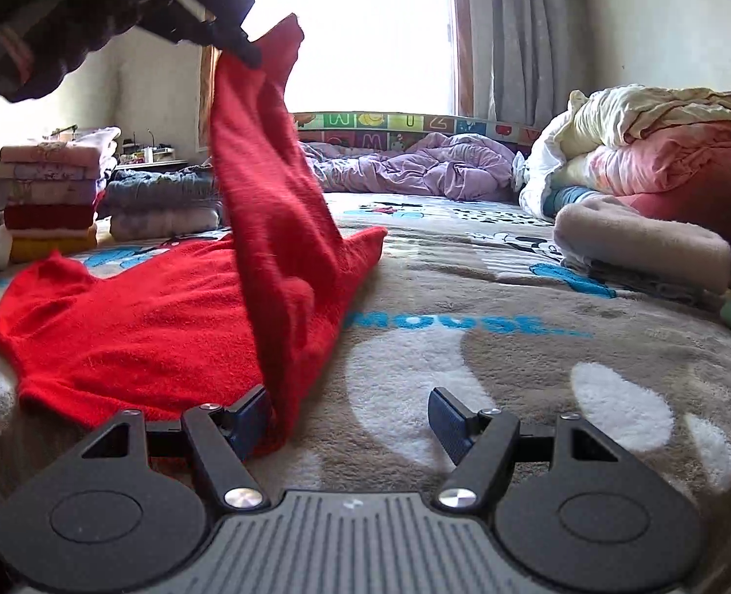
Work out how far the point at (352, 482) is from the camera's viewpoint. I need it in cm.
12.5 centimeters

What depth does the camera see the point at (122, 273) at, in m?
0.316 meters

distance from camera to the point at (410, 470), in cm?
13.0 centimeters

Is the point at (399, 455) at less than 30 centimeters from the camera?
yes

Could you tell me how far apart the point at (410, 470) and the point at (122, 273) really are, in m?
0.338 meters

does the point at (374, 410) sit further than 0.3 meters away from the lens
no

